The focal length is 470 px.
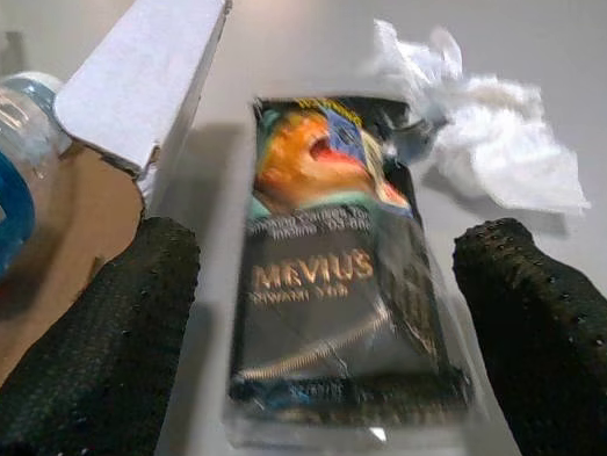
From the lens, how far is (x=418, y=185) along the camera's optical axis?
6.65 inches

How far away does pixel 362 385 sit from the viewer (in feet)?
0.294

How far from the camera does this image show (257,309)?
0.328ft

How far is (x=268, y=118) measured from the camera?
14.2cm

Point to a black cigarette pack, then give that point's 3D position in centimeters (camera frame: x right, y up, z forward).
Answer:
(337, 315), at (0.7, -1.8, 9.8)

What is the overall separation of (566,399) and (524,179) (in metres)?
0.094

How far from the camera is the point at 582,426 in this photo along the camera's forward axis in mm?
63

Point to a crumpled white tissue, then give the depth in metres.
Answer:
(485, 134), 0.150 metres

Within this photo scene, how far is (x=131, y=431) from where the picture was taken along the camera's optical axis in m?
0.065

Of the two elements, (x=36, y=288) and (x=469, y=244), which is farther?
(x=36, y=288)

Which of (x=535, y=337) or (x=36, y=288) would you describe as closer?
(x=535, y=337)

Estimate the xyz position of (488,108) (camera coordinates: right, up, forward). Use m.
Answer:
(0.062, 0.040, 0.155)

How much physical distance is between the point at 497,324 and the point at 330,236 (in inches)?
1.62

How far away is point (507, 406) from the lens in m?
0.084

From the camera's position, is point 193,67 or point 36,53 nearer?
point 193,67

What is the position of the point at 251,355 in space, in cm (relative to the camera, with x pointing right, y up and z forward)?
(-1.0, -2.5, 9.3)

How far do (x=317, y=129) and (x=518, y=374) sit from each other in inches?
3.36

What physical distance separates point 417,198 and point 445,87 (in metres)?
0.040

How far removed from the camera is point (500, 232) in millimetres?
92
